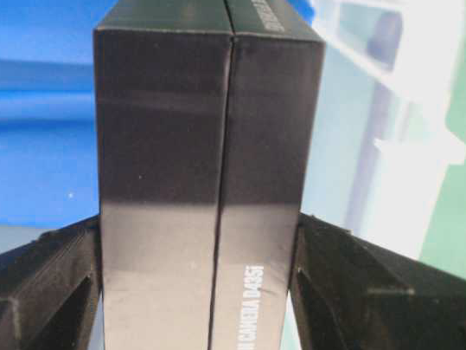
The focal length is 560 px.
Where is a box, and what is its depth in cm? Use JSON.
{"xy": [206, 166], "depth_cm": 13.5}
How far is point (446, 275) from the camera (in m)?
0.103
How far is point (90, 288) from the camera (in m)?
0.142
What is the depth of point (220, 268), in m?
0.151
